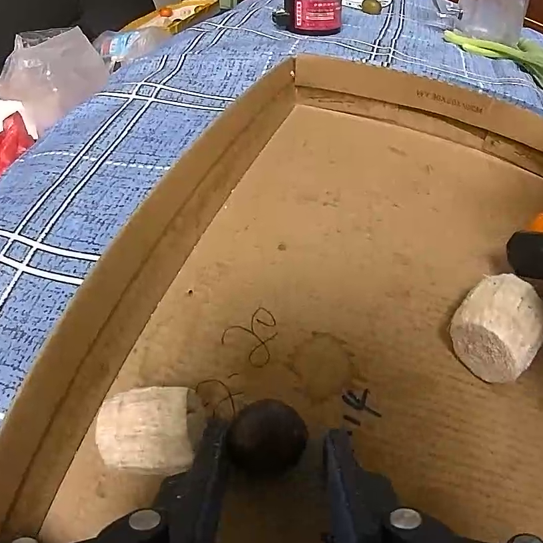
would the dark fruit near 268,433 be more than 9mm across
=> yes
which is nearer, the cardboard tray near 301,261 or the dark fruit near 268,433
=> the dark fruit
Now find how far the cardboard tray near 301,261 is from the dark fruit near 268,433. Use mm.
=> 85mm
